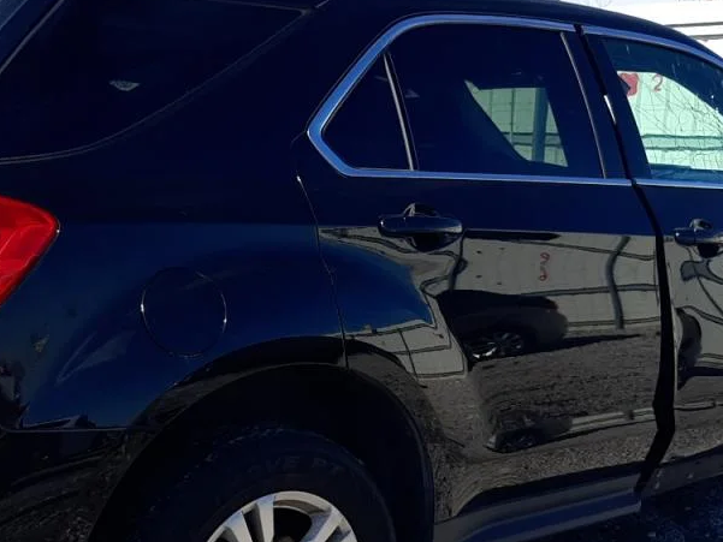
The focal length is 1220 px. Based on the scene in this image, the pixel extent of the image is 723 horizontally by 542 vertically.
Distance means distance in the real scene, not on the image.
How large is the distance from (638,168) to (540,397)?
87cm

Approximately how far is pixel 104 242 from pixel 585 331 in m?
1.49

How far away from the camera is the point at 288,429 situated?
9.40 feet

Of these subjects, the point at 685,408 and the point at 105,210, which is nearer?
the point at 105,210

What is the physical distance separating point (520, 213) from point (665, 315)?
2.19 feet

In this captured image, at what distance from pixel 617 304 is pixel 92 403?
65.9 inches

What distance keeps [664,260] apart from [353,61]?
1.20m

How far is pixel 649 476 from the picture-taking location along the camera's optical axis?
3818 millimetres

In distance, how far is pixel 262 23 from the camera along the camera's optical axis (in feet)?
9.95

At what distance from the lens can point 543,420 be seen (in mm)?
3369

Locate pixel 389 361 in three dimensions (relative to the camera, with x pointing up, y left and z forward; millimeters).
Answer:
(-220, -67, 2962)

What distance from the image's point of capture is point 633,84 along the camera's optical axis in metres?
3.99

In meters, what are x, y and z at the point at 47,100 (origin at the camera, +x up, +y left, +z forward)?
(0.37, 0.68, 2.63)

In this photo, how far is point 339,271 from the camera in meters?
2.88

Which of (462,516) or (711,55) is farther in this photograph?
(711,55)

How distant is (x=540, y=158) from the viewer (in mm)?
3542

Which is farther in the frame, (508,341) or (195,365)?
(508,341)

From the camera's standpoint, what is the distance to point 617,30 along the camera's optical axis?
4.01 meters

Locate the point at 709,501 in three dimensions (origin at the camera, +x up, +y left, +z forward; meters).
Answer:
(-0.95, -1.43, 5.01)

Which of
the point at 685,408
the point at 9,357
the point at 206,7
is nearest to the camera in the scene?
the point at 9,357

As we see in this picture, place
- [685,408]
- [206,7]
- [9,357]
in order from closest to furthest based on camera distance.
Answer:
[9,357]
[206,7]
[685,408]

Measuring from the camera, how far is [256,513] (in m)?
2.78

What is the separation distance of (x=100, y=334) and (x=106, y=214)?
10.1 inches
